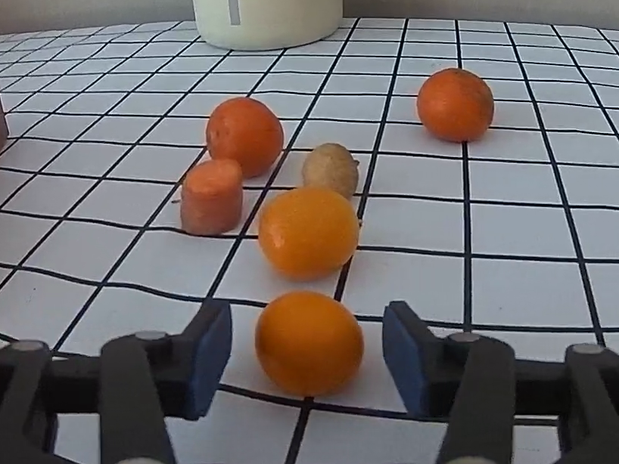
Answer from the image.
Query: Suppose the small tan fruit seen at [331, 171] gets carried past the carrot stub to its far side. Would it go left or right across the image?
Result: Left
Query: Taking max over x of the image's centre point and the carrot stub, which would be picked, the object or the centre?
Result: The centre
